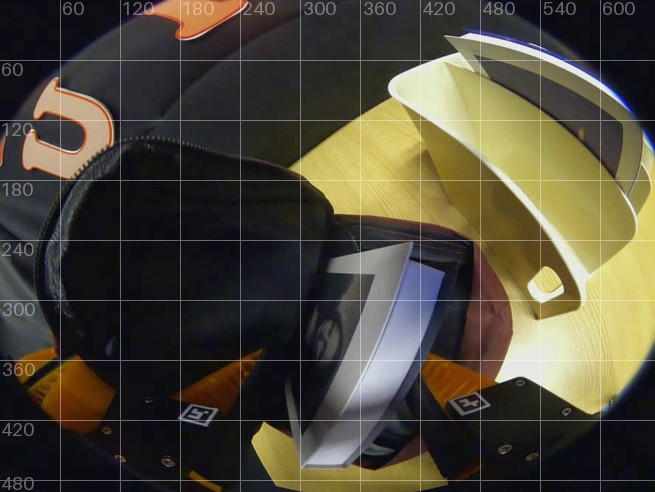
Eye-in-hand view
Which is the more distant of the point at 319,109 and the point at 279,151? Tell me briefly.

Farther: the point at 279,151

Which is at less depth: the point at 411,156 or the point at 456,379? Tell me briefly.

It looks like the point at 456,379 is nearer.

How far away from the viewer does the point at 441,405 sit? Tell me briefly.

6.5 centimeters from the camera.

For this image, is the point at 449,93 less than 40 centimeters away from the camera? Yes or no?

Yes.

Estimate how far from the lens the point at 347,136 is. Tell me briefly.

The camera is 47.0 centimeters from the point at 347,136.

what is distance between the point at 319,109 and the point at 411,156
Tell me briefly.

roughly 21.9 centimeters

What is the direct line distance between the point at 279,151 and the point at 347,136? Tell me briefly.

Around 15.3 centimeters.

